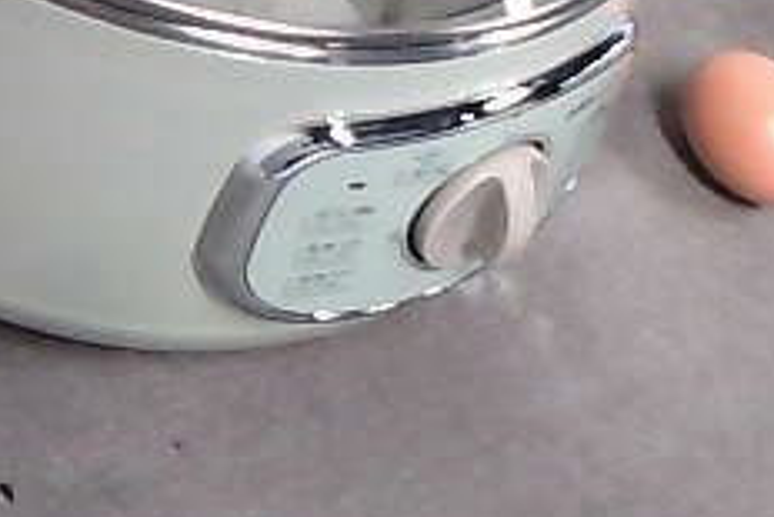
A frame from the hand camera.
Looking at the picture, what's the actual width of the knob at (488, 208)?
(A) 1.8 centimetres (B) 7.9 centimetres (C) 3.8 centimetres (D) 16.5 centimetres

C

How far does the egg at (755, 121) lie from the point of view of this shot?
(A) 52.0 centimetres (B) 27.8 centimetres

A

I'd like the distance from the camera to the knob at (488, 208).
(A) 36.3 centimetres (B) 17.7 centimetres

A

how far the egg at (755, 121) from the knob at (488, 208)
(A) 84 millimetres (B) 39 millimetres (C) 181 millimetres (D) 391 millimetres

C

